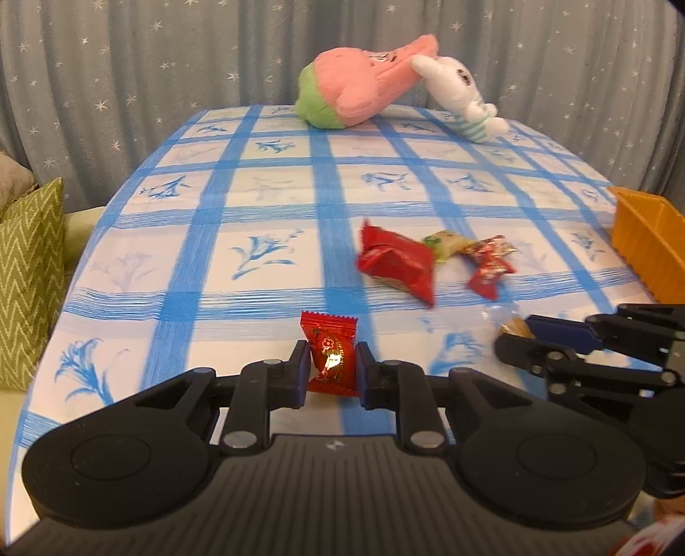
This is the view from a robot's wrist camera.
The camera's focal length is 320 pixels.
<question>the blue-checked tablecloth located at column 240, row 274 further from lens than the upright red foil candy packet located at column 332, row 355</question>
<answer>yes</answer>
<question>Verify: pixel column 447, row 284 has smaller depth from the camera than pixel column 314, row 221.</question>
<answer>yes</answer>
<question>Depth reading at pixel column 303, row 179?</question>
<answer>Depth: 32 cm.</answer>
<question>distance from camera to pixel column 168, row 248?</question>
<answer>About 24 cm from the camera.</answer>
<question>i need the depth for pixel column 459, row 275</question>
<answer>About 23 cm from the camera.</answer>
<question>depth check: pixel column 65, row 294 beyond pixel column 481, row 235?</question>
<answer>yes</answer>
